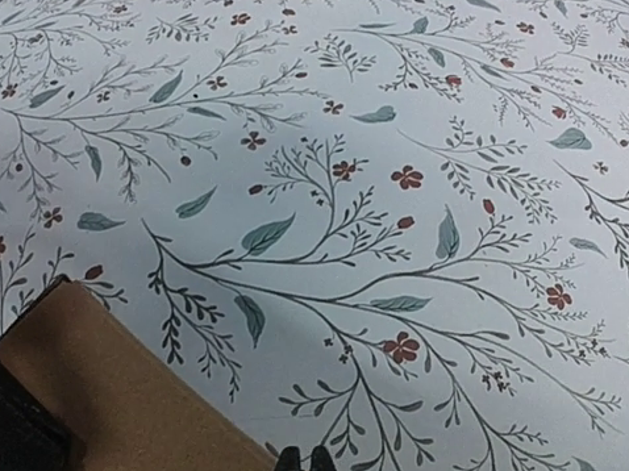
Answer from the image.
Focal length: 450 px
Q: Measure the straight-line distance from point (134, 442) to point (17, 399).
1: 5 cm
2: 3 cm
3: 2 cm
4: 1 cm
A: 2
Q: So how far away from us is point (608, 88) in this picture?
1: 49 cm
2: 28 cm
A: 2
Q: Could you check which is nearer to the camera, point (317, 133) or point (192, 17)?
1: point (192, 17)
2: point (317, 133)
A: 2
Q: what is distance of point (17, 399) to the camera
1: 8 cm
2: 14 cm
A: 1
Q: Work out how far point (609, 384) is from the camera's viewpoint.
1: 18 cm
2: 37 cm
3: 75 cm
4: 9 cm
A: 1
